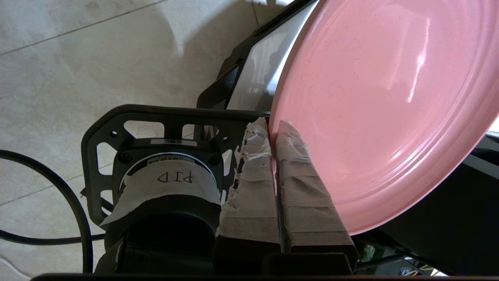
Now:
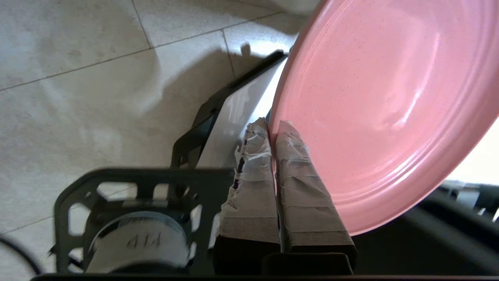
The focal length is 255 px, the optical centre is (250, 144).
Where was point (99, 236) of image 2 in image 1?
[128, 175]
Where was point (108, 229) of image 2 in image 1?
[137, 167]
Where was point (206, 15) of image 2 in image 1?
out of view
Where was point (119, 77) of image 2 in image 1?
[138, 31]
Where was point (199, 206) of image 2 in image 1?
[230, 151]
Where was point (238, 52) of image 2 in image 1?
[263, 1]
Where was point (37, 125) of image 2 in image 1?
[62, 84]
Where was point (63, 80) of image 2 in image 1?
[83, 35]
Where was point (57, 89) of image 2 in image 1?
[78, 46]
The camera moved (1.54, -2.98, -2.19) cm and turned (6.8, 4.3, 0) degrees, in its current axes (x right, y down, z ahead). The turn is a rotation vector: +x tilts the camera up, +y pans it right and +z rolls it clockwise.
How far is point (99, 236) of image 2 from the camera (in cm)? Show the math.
Match in image 1: (128, 175)
Lens distortion: small
With the camera's turn undone = (128, 175) rotated by (-6.8, -4.3, 0) degrees = (100, 208)
Shift in y = 208 − 236 = -28 px
Pixels from centre = 208 − 144 = 64 px
Depth = (focal length × move down − pixels from centre × move ahead) / shift = (255 × (-2.98) − 64 × (-2.19)) / (-28) = (-759.9 − (-140.16)) / (-28) = -619.74 / (-28) = 22.1 cm
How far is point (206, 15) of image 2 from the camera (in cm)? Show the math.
Match in image 1: out of view, so can't triangulate
Estimated depth ≈ 62.7 cm
